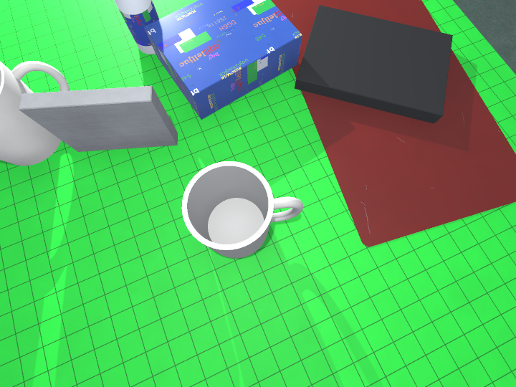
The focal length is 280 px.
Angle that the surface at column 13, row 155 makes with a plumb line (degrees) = 6
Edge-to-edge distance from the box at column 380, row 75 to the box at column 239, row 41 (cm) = 0.6
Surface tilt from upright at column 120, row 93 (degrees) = 90
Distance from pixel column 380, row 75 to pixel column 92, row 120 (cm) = 35.2
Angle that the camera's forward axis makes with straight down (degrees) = 17
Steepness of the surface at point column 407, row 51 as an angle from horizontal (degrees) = 0
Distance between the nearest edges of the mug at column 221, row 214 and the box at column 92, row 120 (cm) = 9.3
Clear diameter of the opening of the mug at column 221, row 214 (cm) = 6.8
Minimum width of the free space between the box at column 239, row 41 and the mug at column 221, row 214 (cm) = 11.2
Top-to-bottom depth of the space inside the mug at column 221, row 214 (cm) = 9.8
